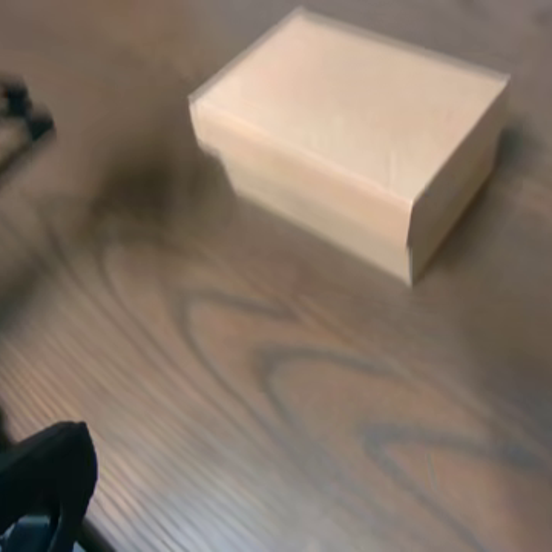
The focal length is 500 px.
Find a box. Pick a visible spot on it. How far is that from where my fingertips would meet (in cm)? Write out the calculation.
Where the fingertips would meet: at (321, 456), depth ≈ 9.5 cm
Box: at (348, 121), depth ≈ 34.3 cm
Ahead = object depth - fingertip depth = 34.3 - 9.5 = 24.8 cm
Right of the fingertips ≈ 1.9 cm
Down from the fingertips ≈ -14.0 cm
Distance = √(ahead² + right² + down²) = √(24.8² + 1.9² + (-14.0)²) = 28.5 cm
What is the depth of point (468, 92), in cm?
34.4
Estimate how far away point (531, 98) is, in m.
0.470
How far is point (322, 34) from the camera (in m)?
0.402
